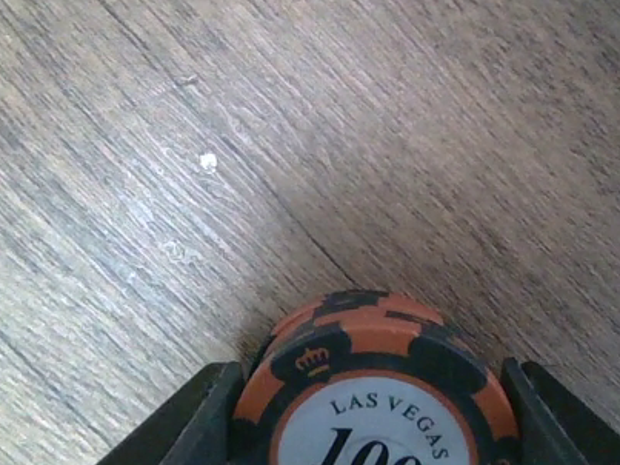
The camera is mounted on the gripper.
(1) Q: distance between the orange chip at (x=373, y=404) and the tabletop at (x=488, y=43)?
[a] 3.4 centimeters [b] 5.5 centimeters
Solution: b
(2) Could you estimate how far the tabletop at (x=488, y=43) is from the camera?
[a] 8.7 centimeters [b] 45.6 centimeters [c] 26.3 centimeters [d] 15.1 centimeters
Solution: a
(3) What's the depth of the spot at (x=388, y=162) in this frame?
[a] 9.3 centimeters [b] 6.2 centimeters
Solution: a
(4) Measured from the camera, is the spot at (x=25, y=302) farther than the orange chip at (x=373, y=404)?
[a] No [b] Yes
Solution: b
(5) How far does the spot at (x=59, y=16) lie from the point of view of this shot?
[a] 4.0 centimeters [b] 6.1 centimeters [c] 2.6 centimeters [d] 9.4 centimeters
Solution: d
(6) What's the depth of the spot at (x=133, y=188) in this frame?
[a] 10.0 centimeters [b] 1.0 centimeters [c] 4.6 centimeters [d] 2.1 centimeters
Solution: a
